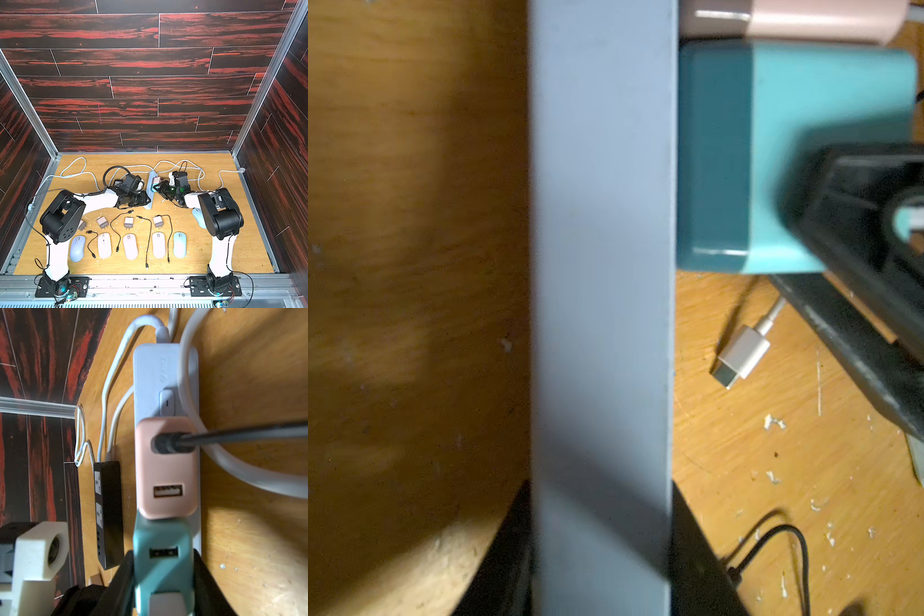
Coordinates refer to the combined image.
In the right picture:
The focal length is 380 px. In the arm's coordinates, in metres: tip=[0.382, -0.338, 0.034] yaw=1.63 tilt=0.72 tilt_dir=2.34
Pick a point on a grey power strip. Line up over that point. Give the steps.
Grey power strip: at (600, 232)
Where the gripper would land: (553, 462)
Gap right in the image: about -0.015 m (as if seen from straight overhead; perspective puts the point's pixel right of the landing spot)
Gap up in the image: about 0.059 m
Image right, in the arm's axes = (cos(yaw), sin(yaw)) = (cos(1.63), sin(1.63)) = (-0.059, 0.998)
Image up, in the arm's axes = (-sin(yaw), cos(yaw)) = (-0.998, -0.059)
Move = gap right * image right + gap up * image up = -0.015 * (-0.059, 0.998) + 0.059 * (-0.998, -0.059) = (-0.058, -0.018) m
Target = tip + move = (0.382, -0.338) + (-0.058, -0.018) = (0.324, -0.356) m
Distance to move = sqrt((-0.058)^2 + (-0.018)^2) = 0.061 m
Lined up before moving (within 0.02 m)? 0.061 >= 0.02, so no
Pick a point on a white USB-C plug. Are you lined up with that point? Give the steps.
White USB-C plug: at (744, 357)
Where the gripper would land: (553, 462)
Gap right in the image: about 0.077 m
Gap up in the image: about 0.021 m
Image right, in the arm's axes = (cos(yaw), sin(yaw)) = (cos(1.63), sin(1.63)) = (-0.059, 0.998)
Image up, in the arm's axes = (-sin(yaw), cos(yaw)) = (-0.998, -0.059)
Move = gap right * image right + gap up * image up = 0.077 * (-0.059, 0.998) + 0.021 * (-0.998, -0.059) = (-0.026, 0.076) m
Target = tip + move = (0.382, -0.338) + (-0.026, 0.076) = (0.356, -0.262) m
Distance to move = sqrt((-0.026)^2 + 0.076^2) = 0.080 m
Lined up (within 0.02 m)? 0.080 >= 0.02, so no
